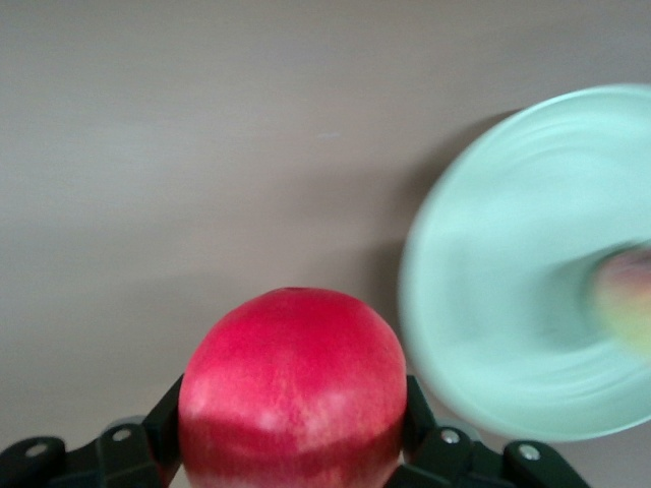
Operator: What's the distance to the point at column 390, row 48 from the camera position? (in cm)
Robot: 23.6 cm
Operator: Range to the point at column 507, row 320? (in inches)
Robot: 10.5 in
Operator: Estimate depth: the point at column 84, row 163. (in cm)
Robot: 24.4 cm
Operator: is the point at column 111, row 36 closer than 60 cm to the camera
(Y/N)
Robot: Y
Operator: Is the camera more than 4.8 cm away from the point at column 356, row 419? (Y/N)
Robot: Y
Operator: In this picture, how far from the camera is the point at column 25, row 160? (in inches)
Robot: 9.5 in
